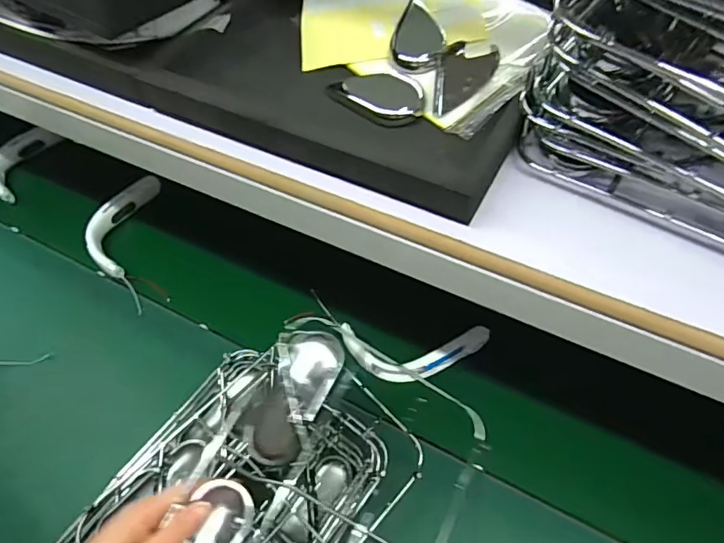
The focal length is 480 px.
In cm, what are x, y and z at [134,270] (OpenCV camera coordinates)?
(-45.0, -0.2, 94.6)

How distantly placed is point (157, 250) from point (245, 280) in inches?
7.31

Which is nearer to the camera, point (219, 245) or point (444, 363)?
point (444, 363)

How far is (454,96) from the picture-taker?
39.3cm

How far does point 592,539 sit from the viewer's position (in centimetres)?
65.1

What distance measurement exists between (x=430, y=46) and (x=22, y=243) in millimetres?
967

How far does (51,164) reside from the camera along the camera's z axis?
106.1 cm

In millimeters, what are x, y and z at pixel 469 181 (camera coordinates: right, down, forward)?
(71, -59, 314)

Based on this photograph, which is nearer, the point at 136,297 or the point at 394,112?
the point at 394,112

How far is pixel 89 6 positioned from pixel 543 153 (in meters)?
0.351

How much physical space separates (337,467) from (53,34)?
571mm

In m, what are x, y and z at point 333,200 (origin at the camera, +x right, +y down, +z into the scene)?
(-0.022, -0.055, 0.369)

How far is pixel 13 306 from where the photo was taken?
868mm

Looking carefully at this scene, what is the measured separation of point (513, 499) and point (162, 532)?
20.31 inches

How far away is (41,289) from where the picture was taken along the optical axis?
2.948 feet

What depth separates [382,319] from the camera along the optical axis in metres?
1.076

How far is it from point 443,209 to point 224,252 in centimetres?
79.0

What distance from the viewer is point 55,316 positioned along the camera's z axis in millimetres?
839

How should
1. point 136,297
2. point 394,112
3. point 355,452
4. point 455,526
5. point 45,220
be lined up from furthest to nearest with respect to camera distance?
1. point 45,220
2. point 136,297
3. point 455,526
4. point 355,452
5. point 394,112

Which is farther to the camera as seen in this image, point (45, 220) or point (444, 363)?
point (45, 220)

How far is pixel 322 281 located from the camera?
105.2 cm

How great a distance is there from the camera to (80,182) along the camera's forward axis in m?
1.046

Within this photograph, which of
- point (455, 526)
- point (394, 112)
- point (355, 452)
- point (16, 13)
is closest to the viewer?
point (394, 112)
